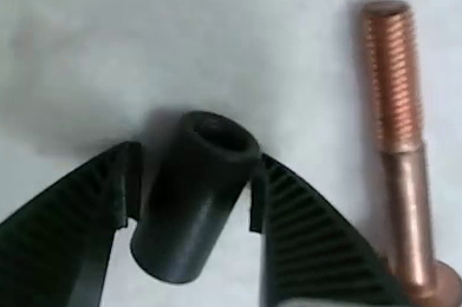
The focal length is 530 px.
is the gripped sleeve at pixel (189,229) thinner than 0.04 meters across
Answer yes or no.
Yes.
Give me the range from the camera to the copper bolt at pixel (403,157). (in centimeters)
11.2 centimeters.
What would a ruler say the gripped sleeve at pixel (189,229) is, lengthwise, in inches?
1.7 inches.
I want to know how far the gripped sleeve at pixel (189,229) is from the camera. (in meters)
0.123 meters.
